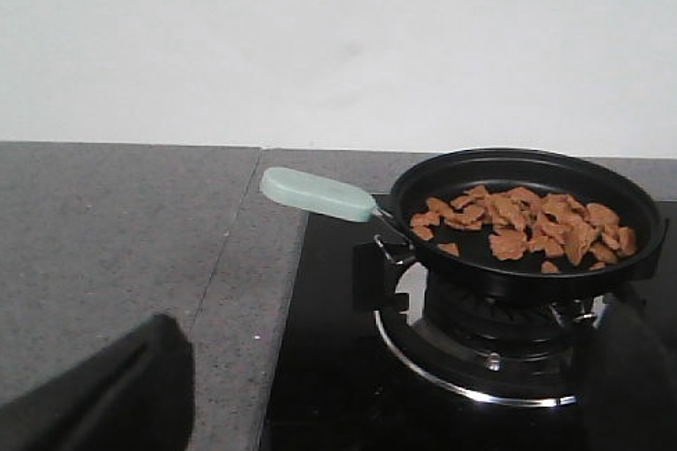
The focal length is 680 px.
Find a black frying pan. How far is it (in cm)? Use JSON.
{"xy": [441, 176], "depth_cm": 47.7}
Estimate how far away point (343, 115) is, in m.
0.682
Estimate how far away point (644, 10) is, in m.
0.634
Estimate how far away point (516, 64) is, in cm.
65.8
